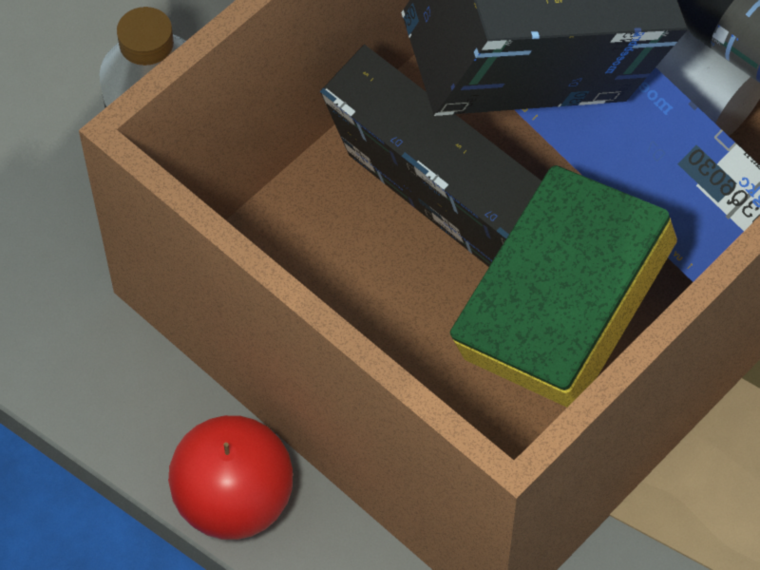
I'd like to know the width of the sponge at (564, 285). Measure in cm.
About 7.6 cm.
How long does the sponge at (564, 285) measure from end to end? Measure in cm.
About 11.4 cm.
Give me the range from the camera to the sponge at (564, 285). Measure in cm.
About 114.0 cm.
